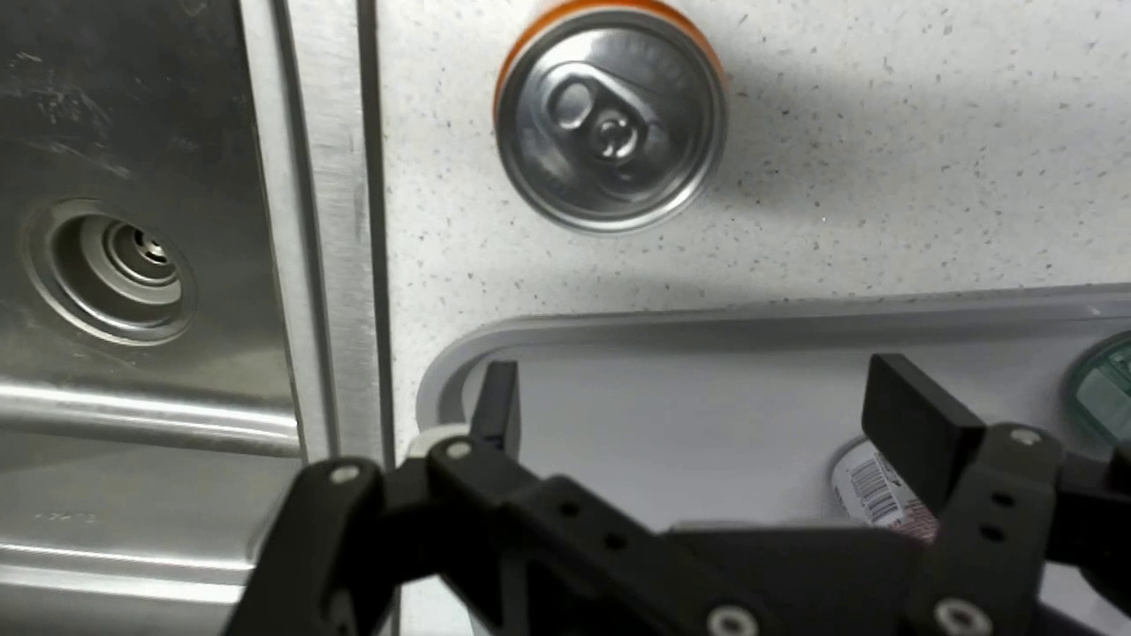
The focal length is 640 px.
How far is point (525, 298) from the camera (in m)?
0.296
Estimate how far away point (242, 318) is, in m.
0.464
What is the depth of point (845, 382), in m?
0.316
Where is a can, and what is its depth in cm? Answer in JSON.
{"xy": [611, 89], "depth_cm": 14.5}
